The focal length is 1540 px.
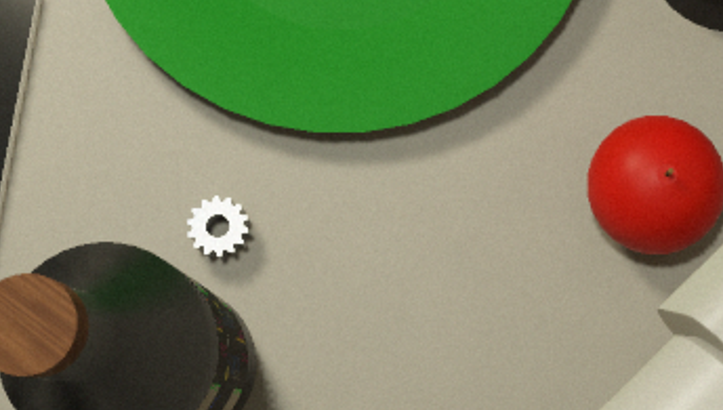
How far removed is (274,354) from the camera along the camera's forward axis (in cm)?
76.2

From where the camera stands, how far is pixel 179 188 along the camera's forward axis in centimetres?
77.6

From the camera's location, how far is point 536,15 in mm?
763

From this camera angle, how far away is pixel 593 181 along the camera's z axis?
2.387 feet

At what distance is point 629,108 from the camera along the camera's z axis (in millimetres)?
774
